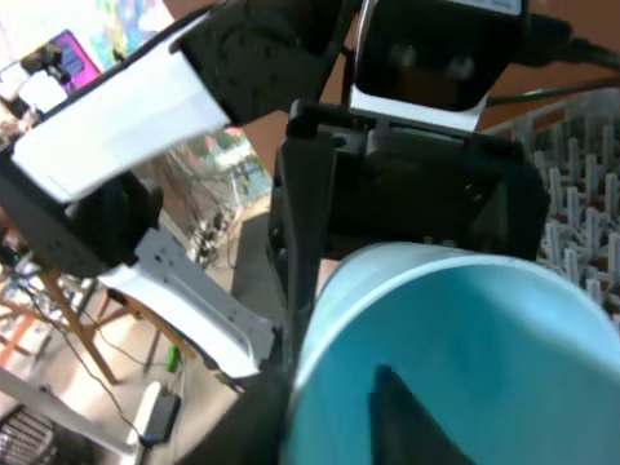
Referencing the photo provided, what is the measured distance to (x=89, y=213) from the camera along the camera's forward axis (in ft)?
1.173

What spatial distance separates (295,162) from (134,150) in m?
0.196

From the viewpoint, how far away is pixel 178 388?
6.192ft

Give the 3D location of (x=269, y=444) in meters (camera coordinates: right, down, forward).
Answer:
(-0.007, 0.036, 0.070)

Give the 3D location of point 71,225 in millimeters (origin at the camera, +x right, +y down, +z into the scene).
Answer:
(-192, -6, 344)

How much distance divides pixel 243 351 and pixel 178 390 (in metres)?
1.599

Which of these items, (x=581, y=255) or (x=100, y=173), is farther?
(x=581, y=255)

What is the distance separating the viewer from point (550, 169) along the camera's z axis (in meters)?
0.678

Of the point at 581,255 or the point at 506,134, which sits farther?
the point at 506,134

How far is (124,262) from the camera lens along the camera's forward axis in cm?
38.4

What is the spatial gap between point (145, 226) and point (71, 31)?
89.53 inches

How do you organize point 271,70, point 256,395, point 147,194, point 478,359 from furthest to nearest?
point 147,194
point 271,70
point 478,359
point 256,395

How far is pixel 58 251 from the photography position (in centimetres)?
36.3

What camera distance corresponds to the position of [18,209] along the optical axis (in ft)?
1.101

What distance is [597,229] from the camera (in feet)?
1.842

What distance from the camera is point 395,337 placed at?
142mm

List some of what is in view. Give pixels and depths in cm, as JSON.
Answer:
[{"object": "cup", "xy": [472, 362], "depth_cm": 13.3}]

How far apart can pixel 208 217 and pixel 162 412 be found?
54.26 inches
